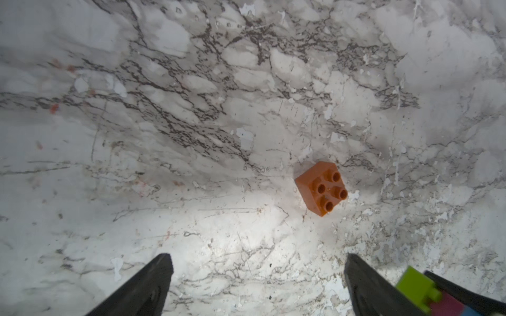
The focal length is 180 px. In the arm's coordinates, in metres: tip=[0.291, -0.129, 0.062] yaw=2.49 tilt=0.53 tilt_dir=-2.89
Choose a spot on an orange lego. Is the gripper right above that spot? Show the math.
Orange lego: at (320, 184)
Where the gripper would land: (234, 224)
Offset right in the image: about 0.065 m
Offset up in the image: about 0.030 m
Image right, in the arm's axes = (cos(yaw), sin(yaw)) = (cos(2.49), sin(2.49)) = (-0.795, 0.606)
Image up, in the arm's axes = (-sin(yaw), cos(yaw)) = (-0.606, -0.795)
Move = offset right * image right + offset up * image up = 0.065 * (-0.795, 0.606) + 0.030 * (-0.606, -0.795) = (-0.070, 0.016) m
Goal = tip + move = (0.291, -0.129) + (-0.070, 0.016) = (0.221, -0.113) m
Distance to move = sqrt((-0.070)^2 + 0.016^2) = 0.072 m
Lined up (within 0.02 m)? 0.072 >= 0.02, so no
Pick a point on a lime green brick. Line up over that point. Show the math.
Lime green brick: at (415, 285)
Where the gripper would land: (234, 224)
Offset right in the image: about 0.143 m
Offset up in the image: about -0.051 m
Image right, in the arm's axes = (cos(yaw), sin(yaw)) = (cos(2.49), sin(2.49)) = (-0.795, 0.606)
Image up, in the arm's axes = (-sin(yaw), cos(yaw)) = (-0.606, -0.795)
Move = offset right * image right + offset up * image up = 0.143 * (-0.795, 0.606) + (-0.051) * (-0.606, -0.795) = (-0.083, 0.127) m
Goal = tip + move = (0.291, -0.129) + (-0.083, 0.127) = (0.208, -0.002) m
Distance to move = sqrt((-0.083)^2 + 0.127^2) = 0.152 m
Lined up already (within 0.02 m)? 0.152 >= 0.02, so no
